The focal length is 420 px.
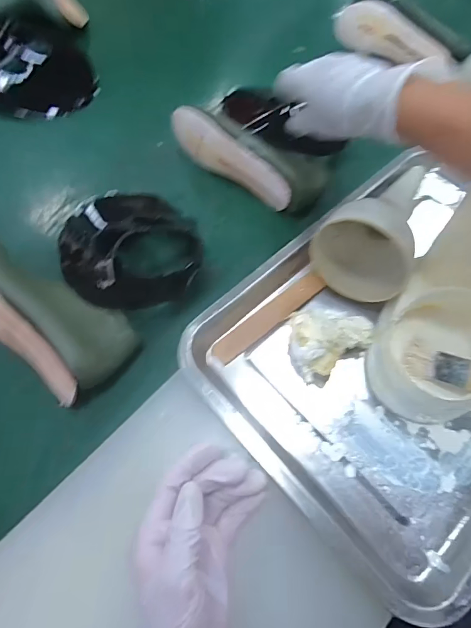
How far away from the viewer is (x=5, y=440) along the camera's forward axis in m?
0.422

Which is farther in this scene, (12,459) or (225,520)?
(12,459)

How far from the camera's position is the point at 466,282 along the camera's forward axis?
34.3 centimetres

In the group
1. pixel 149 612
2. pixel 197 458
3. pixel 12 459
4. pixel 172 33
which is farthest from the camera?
pixel 172 33

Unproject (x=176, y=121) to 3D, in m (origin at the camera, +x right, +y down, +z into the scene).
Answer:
(-0.076, -0.253, 0.534)

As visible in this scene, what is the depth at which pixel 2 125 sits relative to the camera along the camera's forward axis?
0.581m

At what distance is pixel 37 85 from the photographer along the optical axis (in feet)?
2.001

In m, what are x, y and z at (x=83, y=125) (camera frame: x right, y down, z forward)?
(-0.227, -0.284, 0.618)

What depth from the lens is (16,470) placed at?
16.03 inches

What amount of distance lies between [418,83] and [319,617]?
377 mm

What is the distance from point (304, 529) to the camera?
325mm

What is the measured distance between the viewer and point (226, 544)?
321mm

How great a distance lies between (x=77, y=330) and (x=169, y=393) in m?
0.113

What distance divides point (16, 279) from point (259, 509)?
316 millimetres

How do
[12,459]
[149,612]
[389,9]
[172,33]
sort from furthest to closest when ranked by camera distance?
[172,33]
[389,9]
[12,459]
[149,612]

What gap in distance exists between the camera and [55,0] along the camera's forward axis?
2.099ft

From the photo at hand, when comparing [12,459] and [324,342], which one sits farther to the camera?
[12,459]

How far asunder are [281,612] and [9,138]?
2.038ft

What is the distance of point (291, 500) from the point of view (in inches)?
13.06

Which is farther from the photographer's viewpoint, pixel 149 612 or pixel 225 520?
pixel 225 520

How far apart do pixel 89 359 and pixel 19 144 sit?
1.169 feet

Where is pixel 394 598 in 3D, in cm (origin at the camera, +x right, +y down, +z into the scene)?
(10.8, 19.0, 29.3)

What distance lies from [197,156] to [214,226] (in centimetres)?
10.5
